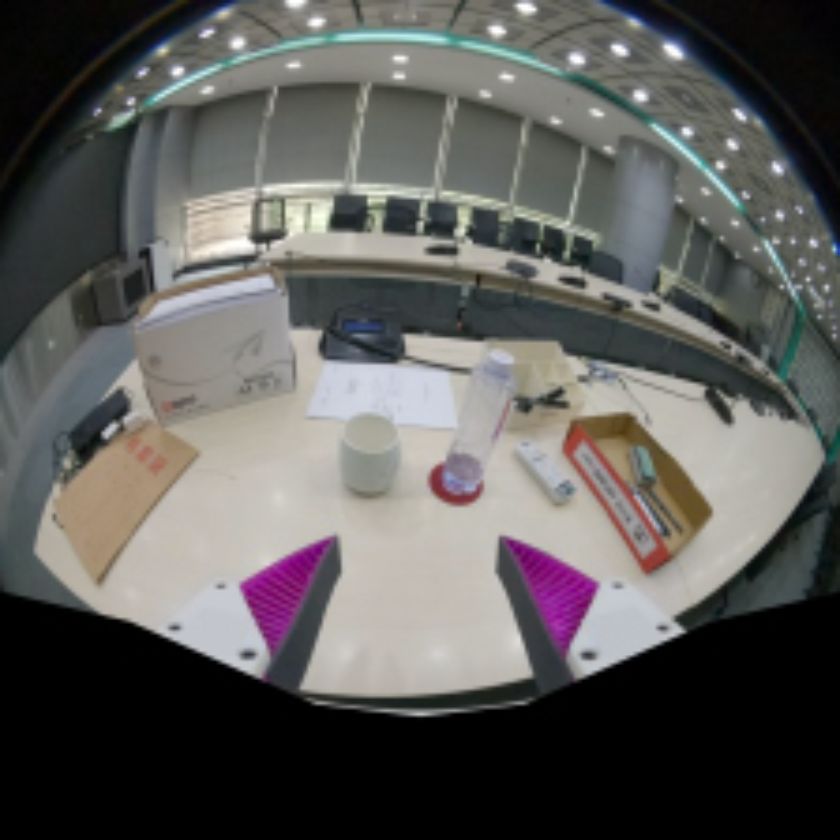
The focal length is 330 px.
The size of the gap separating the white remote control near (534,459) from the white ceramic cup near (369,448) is 235 millimetres.
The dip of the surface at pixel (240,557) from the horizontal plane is 0 deg.
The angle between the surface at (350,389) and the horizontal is 1 deg.
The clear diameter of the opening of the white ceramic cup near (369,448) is 75 millimetres.
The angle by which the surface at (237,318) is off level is 89 deg.
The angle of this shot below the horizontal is 40 deg.
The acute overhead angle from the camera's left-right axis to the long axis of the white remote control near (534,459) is 62 deg.
